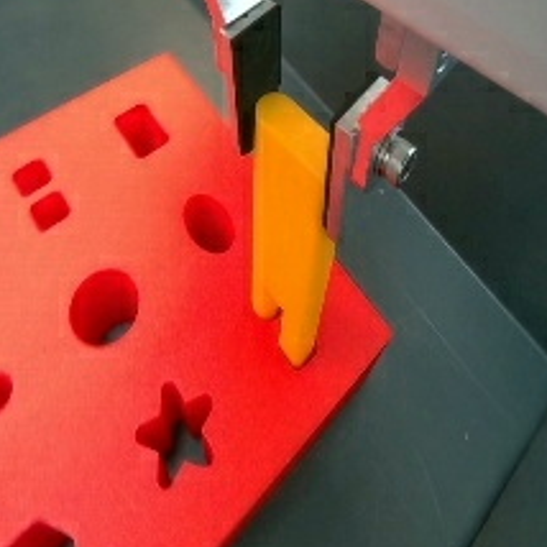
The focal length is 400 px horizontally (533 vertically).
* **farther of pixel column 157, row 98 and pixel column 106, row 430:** pixel column 157, row 98
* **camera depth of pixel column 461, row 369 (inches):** 11.0
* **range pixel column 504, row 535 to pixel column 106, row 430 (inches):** 8.4
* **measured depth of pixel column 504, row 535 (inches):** 8.6
